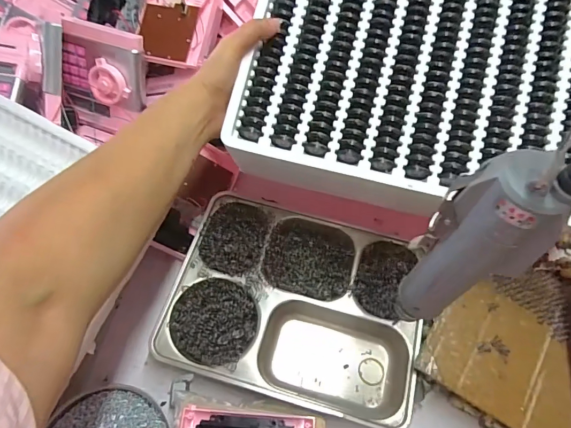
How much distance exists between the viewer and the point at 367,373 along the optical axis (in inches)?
18.17

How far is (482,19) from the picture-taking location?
40.6cm

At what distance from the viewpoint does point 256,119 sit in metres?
0.400

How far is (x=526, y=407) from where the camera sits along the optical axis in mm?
397

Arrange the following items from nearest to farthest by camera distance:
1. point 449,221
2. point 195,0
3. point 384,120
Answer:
point 449,221 → point 384,120 → point 195,0

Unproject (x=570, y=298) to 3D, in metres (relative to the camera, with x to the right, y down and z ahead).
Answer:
(0.306, 0.091, 0.440)

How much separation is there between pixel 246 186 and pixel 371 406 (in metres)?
0.318

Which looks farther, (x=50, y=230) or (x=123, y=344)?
(x=123, y=344)

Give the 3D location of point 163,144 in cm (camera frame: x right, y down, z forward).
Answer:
(-10.1, -5.7, 33.6)

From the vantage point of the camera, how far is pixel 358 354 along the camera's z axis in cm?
47.2

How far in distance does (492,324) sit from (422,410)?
0.119 meters

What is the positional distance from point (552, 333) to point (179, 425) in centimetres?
39.2

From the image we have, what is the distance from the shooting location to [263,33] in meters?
0.388

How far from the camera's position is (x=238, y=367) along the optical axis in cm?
43.0

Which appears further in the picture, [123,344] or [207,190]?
[207,190]

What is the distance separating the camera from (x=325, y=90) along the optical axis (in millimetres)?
403

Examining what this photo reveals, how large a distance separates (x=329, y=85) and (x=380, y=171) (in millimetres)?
98

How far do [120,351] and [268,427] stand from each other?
19.9 cm

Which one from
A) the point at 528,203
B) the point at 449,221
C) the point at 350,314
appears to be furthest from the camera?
the point at 350,314

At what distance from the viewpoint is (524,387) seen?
1.330 ft

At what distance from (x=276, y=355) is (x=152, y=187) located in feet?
0.821

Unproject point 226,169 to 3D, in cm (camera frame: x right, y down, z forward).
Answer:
(-8.4, -6.4, 57.8)

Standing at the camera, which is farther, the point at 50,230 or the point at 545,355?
the point at 545,355
